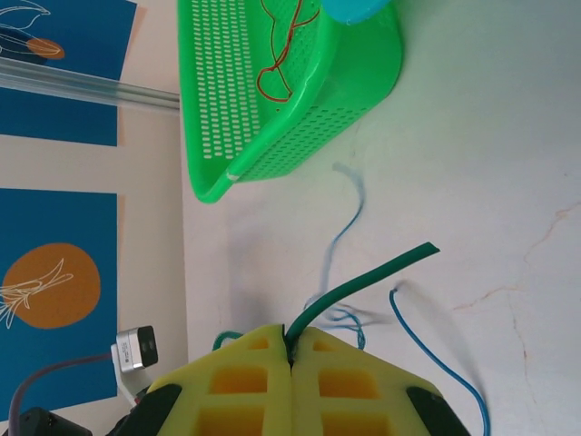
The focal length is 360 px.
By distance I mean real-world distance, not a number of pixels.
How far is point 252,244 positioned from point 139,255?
15.88 inches

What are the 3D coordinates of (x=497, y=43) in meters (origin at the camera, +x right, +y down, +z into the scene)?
(0.120, -0.101, 0.203)

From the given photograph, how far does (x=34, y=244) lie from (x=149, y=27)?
45.8 cm

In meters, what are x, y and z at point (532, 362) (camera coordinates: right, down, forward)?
(0.127, 0.076, 0.184)

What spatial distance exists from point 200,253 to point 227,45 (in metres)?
0.376

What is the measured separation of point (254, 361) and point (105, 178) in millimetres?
802

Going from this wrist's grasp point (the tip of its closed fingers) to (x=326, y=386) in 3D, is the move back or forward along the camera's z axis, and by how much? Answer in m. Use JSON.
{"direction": "back", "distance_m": 0.023}

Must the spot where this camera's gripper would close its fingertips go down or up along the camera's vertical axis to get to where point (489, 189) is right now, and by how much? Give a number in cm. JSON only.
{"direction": "up", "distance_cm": 5.0}

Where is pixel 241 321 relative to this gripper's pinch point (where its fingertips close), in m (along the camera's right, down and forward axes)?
(-0.069, 0.112, 0.411)

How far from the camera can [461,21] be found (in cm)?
22.2

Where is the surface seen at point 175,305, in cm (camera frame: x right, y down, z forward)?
(-25.0, 19.3, 78.6)

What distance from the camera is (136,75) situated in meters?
0.764

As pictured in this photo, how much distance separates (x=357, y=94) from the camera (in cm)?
24.8

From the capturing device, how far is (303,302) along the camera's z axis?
14.50 inches

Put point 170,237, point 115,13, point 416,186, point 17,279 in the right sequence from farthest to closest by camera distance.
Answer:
point 170,237
point 17,279
point 115,13
point 416,186

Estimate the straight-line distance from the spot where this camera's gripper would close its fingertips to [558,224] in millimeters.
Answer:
159

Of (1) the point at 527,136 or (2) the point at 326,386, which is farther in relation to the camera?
(1) the point at 527,136

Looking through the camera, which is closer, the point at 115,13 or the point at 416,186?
the point at 416,186

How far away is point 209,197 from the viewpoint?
0.337 m

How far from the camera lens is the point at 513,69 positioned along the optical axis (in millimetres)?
195

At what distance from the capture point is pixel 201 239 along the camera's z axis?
67.1 cm

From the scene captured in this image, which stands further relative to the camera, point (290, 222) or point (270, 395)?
point (290, 222)

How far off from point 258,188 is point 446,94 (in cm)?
27.6

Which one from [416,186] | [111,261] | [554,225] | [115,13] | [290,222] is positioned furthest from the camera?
[111,261]

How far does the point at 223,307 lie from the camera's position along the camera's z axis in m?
0.562

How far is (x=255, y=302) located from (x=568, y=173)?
36.8 cm

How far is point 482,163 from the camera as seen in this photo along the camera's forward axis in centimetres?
20.9
